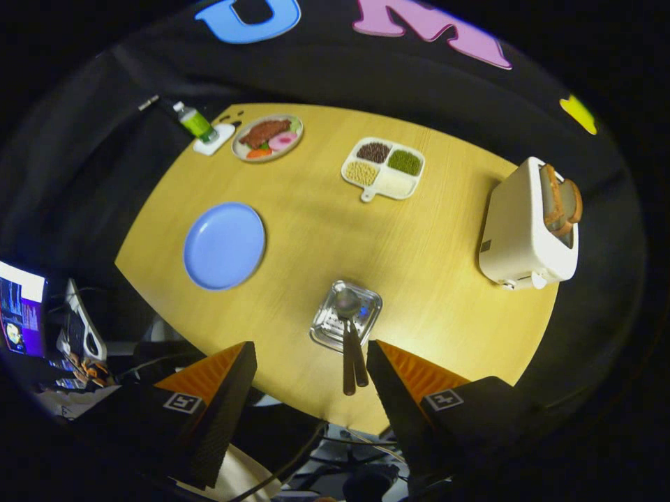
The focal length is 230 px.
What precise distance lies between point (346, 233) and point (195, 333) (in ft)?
1.33

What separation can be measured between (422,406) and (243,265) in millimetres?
420

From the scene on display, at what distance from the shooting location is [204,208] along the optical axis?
19.34 inches

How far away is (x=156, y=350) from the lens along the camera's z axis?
69.0 centimetres

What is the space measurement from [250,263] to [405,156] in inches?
16.70

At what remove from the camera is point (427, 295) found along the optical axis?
375 mm

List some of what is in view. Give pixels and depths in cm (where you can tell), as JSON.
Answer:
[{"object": "table", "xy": [420, 258], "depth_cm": 39.8}, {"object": "wire cutlery holder", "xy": [368, 302]}]

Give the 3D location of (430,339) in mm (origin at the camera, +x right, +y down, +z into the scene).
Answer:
(173, 175, 349)

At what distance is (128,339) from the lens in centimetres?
86.8

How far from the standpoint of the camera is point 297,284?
0.41 metres

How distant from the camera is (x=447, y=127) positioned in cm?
49.0

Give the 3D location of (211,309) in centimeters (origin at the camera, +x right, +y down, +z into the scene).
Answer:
(-25.3, 13.7, 40.9)

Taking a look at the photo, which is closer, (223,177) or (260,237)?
(260,237)

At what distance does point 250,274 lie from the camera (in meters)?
0.41

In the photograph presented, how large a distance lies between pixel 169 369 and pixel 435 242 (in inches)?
43.61

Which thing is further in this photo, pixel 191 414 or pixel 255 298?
pixel 255 298

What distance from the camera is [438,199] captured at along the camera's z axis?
0.43 m

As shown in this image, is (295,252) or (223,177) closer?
(295,252)
